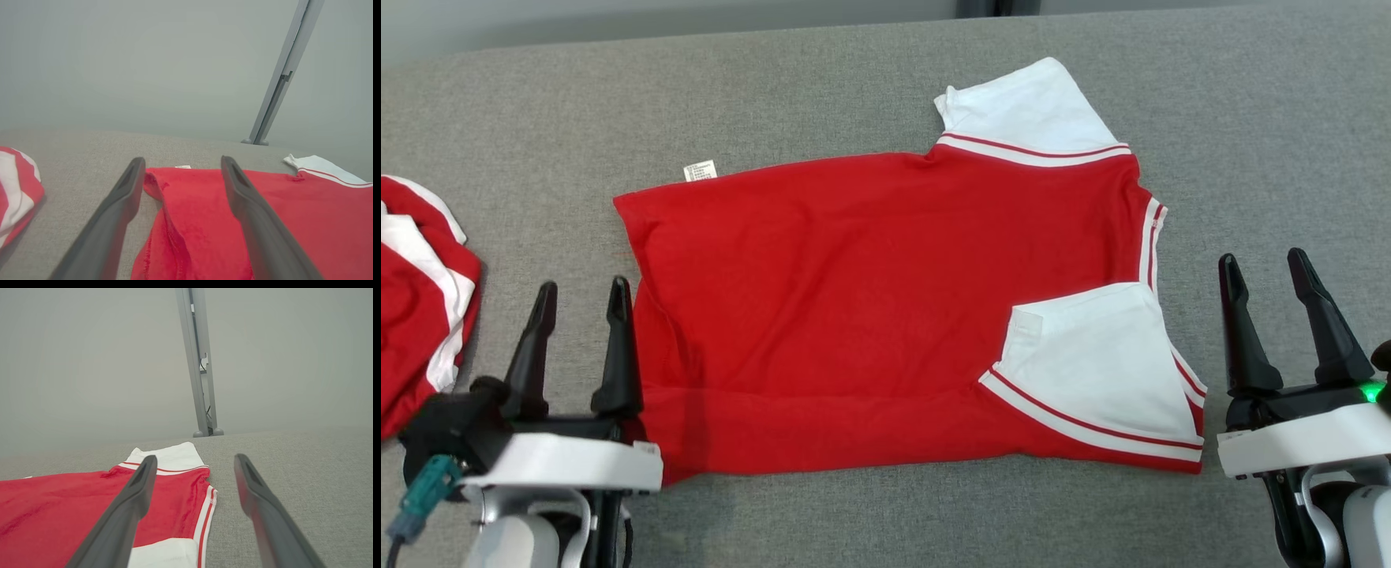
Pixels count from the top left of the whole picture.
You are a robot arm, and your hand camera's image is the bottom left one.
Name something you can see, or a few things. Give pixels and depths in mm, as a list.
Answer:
- grey upright post (195, 366): 632 mm
- garment (42, 505): 280 mm

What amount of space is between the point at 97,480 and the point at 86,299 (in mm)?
543

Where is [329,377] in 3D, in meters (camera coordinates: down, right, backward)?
(-0.156, 0.439, -0.581)

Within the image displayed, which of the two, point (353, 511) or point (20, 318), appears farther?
point (20, 318)

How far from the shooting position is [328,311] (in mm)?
514

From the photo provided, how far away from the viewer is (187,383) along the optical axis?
65.4cm

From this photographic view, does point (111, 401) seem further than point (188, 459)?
Yes

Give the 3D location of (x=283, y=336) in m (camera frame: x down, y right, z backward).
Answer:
(-0.261, 0.277, -0.556)

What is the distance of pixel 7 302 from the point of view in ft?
1.956

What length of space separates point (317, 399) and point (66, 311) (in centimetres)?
82.7

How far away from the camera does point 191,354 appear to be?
616 mm

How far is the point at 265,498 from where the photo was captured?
7.5cm

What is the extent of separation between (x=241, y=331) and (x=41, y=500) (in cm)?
61.0

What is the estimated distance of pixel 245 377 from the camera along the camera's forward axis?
2.044 feet

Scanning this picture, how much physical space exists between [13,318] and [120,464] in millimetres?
648

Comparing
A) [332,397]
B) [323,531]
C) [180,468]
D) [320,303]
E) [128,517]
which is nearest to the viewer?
[128,517]

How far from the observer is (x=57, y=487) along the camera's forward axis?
31.4 cm

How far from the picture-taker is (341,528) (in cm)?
18.0
